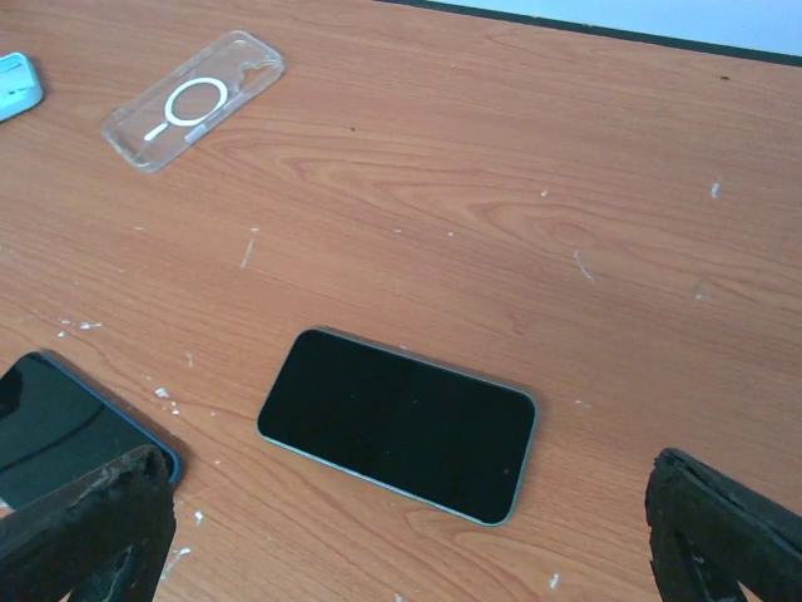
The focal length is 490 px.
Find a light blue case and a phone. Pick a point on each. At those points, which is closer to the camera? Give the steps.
Light blue case: pixel (20, 88), depth ≈ 44.8 cm
Phone: pixel (435, 433), depth ≈ 26.2 cm
Compare the depths: 26.2 < 44.8
Closer: phone
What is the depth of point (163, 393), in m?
0.300
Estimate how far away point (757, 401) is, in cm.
25.7
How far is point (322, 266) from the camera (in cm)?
32.7
